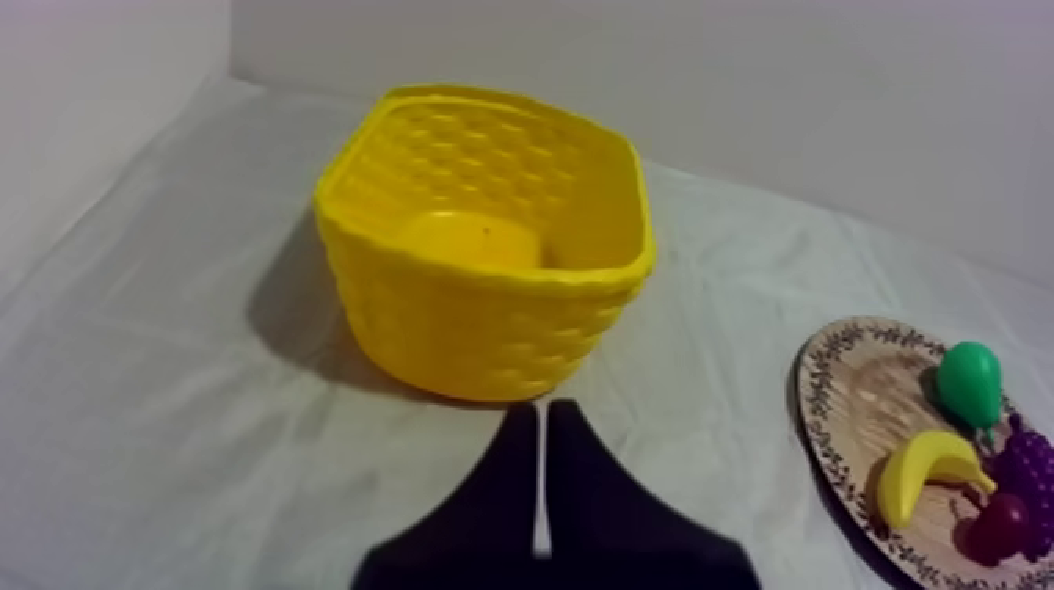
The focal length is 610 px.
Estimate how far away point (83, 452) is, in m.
0.263
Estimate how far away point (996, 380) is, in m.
0.424
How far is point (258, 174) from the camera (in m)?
0.505
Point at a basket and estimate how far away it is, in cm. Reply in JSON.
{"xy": [480, 201], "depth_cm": 51.0}
